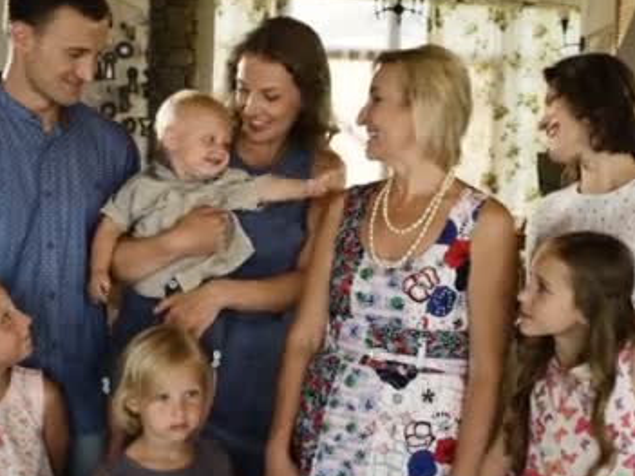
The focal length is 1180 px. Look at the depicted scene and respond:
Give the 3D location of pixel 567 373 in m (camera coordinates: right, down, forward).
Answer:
(0.42, 0.23, 1.96)

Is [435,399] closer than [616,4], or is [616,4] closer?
[435,399]

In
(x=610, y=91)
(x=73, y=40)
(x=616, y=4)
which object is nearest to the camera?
(x=610, y=91)

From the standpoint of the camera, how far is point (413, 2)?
30.8 ft

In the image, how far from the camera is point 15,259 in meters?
2.34

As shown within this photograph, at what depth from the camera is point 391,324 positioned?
2.03m

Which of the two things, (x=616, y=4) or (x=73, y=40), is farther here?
(x=616, y=4)

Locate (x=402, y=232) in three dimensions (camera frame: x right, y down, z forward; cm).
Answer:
(15, -1, 205)

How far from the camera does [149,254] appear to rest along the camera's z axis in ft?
7.43

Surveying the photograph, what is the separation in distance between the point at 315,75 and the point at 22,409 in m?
0.87

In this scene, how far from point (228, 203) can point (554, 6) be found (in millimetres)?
8680

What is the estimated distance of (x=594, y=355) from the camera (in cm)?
189

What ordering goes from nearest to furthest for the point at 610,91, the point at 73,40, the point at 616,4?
the point at 610,91
the point at 73,40
the point at 616,4

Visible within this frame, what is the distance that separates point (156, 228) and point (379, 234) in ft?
1.62

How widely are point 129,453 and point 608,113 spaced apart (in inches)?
41.3

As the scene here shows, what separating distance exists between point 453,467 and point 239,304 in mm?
550

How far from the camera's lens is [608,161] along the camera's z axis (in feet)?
6.56

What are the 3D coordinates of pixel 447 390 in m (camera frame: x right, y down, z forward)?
(0.22, 0.26, 2.02)

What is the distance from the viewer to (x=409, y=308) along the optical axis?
2.02 m

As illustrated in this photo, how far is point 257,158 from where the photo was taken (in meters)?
2.44

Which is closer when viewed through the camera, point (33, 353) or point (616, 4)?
point (33, 353)

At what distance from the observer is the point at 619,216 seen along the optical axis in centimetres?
197

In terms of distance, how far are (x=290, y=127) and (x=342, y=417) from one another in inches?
26.3
